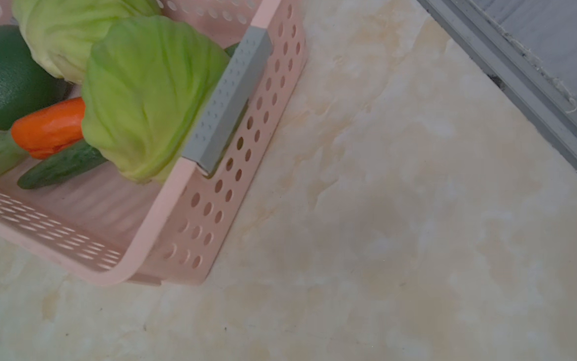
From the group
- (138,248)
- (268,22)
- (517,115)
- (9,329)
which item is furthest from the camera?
(9,329)

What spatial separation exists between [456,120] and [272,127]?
0.130 metres

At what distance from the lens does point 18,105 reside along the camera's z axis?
0.269 m

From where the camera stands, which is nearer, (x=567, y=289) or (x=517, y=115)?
(x=567, y=289)

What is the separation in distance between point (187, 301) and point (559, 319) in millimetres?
221

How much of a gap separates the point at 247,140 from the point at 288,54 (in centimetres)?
6.3

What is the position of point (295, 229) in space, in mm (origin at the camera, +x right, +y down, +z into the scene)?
(6, 31, 223)

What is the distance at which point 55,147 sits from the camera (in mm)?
272

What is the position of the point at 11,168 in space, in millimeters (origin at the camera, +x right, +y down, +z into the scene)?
(-219, -9, 287)

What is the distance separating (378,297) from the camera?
19.5 cm

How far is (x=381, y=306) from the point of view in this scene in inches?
7.61

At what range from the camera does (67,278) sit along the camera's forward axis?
0.255m

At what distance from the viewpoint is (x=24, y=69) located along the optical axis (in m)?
0.265

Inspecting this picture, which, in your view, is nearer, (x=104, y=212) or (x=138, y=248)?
(x=138, y=248)

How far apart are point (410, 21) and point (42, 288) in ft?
1.106

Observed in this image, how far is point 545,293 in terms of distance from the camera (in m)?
0.173

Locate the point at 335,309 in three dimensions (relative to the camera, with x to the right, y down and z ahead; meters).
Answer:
(0.029, 0.073, 0.200)

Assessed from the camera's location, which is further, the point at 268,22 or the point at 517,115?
the point at 517,115

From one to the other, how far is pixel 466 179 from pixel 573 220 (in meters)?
0.063

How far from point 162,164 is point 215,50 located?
71 millimetres

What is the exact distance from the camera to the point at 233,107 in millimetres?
173

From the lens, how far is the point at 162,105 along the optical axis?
18.3 cm

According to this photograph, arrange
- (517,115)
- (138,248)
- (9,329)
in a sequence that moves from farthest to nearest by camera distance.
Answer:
(9,329)
(517,115)
(138,248)
